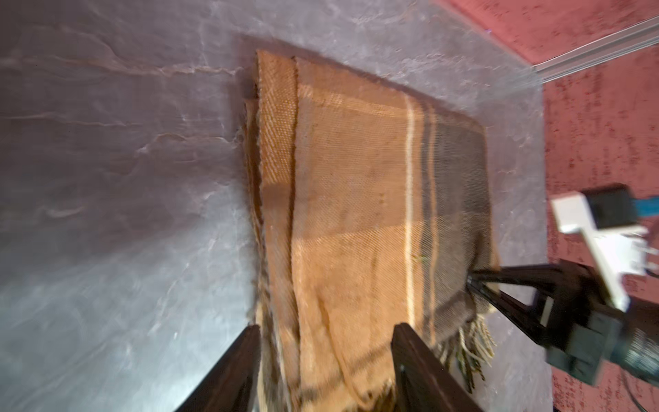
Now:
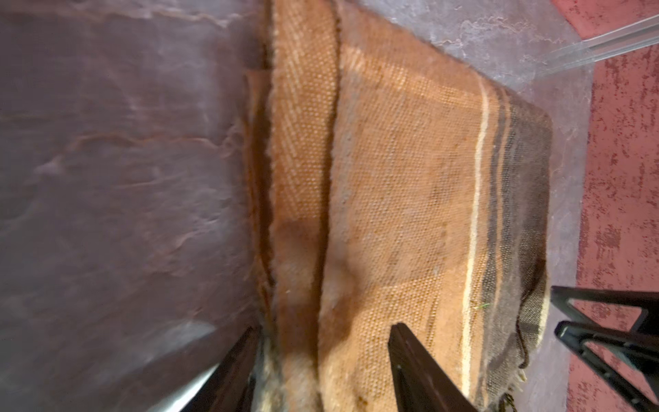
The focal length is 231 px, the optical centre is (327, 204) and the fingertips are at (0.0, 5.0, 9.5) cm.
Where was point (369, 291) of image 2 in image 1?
[326, 235]
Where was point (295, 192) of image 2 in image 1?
[274, 166]
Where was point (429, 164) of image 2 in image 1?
[366, 154]
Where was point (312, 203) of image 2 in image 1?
[284, 173]
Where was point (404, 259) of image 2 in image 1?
[351, 216]
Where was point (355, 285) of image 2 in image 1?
[316, 229]
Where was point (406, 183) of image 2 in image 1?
[349, 165]
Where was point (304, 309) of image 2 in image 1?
[282, 238]
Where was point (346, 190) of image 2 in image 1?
[305, 166]
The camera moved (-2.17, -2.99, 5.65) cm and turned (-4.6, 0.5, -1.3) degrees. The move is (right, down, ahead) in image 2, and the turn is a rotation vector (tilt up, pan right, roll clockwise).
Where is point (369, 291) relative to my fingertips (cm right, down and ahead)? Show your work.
Same point in image 1: (326, 235)
Lens distortion: small
With the camera's turn undone = (326, 235) rotated by (4.6, -0.5, 1.3) degrees = (324, 216)
Parallax in y = 216 - 291 = -75 px
Pixels from centre = 216 - 204 = 12 px
Depth = (focal length * move down - pixels from centre * move ahead) / parallax = (231 * (-2.99) - 12 * 5.65) / (-75) = (-690.69 - 67.8) / (-75) = -758.49 / (-75) = 10.1 cm
Right of the camera ~ 1.8 cm
Down from the camera ~ 3.6 cm
Offset = (right, down, depth) - fingertips = (1.8, 3.6, 10.1) - (0.0, 5.0, 9.5) = (1.8, -1.4, 0.6) cm
Would the fingertips close on that exact spot? maybe
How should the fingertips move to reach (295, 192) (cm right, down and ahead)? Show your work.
Same point in image 1: (274, 166)
Lens distortion: small, but non-square pixels can throw off triangulation
Depth by eye ~ 8.4 cm
Right of the camera = (x - centre x) * depth / focal length = (295 - 327) * 8.4 / 231 = -1.2 cm
Down from the camera = (y - centre y) * depth / focal length = (192 - 204) * 8.4 / 231 = -0.4 cm
Offset = (right, down, depth) - fingertips = (-1.2, -0.4, 8.4) - (0.0, 5.0, 9.5) = (-1.2, -5.4, -1.1) cm
Would the fingertips close on that exact spot? no
